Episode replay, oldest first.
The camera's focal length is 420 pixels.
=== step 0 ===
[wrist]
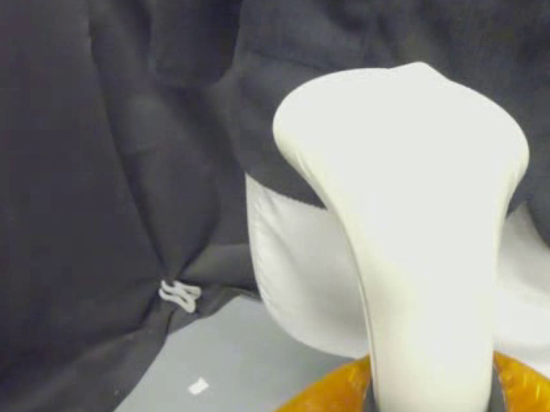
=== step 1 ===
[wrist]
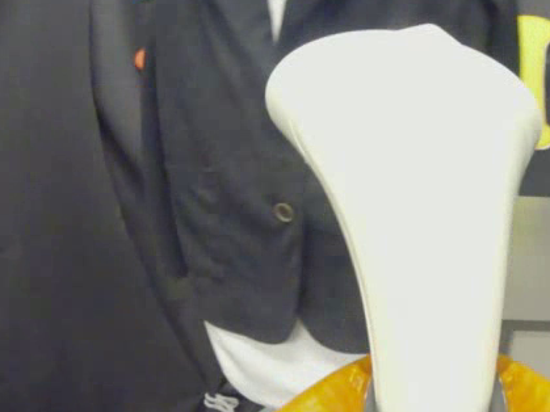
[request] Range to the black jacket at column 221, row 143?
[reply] 0.459 meters
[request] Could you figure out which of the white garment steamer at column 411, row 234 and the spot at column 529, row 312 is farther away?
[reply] The spot at column 529, row 312
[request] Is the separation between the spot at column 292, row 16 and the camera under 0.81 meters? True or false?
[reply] True
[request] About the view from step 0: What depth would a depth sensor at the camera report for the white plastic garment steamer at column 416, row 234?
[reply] 0.114 meters
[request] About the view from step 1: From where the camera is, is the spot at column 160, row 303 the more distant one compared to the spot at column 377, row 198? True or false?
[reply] True
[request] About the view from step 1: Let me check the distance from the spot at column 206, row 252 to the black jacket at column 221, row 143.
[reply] 0.149 meters
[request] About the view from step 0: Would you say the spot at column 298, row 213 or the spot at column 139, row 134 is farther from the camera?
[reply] The spot at column 139, row 134
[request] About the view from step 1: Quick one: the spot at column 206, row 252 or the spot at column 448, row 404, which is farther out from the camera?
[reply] The spot at column 206, row 252
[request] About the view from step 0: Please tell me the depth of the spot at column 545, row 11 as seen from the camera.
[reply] 0.131 meters
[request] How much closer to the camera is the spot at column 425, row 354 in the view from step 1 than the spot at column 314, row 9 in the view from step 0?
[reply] 0.082 meters
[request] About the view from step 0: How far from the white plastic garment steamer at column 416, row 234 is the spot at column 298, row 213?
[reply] 0.147 meters
